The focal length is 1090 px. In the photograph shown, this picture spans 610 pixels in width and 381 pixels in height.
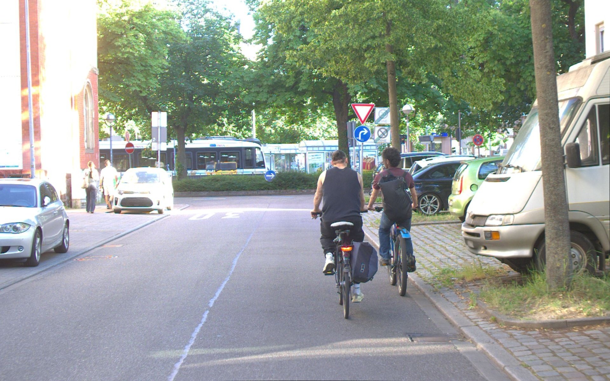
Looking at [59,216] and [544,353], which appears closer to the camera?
[544,353]

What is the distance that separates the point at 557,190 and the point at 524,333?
5.34 feet

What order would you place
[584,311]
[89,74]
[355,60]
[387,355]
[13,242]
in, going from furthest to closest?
[89,74] > [355,60] > [13,242] > [584,311] > [387,355]

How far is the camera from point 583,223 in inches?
477

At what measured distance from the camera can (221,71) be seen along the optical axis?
5505cm

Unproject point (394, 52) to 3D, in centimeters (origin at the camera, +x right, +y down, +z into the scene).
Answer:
(198, -289, 2357)

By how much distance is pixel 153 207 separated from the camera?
34.8 metres

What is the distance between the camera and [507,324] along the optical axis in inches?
403

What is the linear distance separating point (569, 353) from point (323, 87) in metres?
47.9

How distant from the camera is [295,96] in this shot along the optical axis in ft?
176

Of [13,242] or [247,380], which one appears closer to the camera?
[247,380]

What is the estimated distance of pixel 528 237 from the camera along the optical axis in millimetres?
12191

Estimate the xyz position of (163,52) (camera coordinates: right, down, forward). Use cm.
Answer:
(-613, -585, 4786)

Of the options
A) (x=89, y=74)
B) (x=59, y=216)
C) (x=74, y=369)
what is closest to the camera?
(x=74, y=369)

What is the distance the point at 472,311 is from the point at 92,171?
2446cm

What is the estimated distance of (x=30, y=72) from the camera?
3457cm

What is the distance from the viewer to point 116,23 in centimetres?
4665

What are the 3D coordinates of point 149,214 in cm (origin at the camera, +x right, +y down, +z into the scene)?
(-486, 86, 3435)

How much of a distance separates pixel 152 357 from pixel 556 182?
4.36m

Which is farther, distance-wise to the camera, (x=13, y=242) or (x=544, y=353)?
(x=13, y=242)

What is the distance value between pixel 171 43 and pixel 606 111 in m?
37.4

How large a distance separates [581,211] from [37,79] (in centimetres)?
2546

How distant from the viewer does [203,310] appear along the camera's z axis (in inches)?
467
